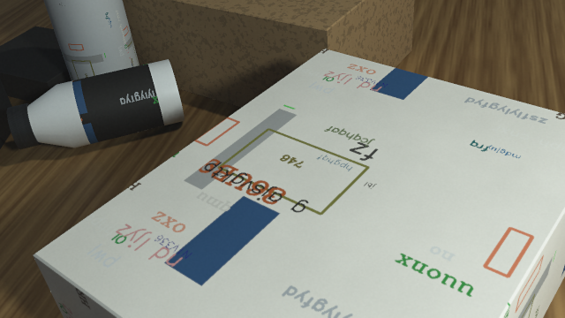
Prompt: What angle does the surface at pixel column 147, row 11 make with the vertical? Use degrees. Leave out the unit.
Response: 0

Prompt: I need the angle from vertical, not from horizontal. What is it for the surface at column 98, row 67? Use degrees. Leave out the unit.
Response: 0

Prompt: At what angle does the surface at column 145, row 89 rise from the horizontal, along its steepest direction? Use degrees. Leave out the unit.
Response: 47

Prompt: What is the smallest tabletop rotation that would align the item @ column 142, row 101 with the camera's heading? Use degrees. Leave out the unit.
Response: 75

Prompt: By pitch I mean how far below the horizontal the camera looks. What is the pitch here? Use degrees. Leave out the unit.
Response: 37

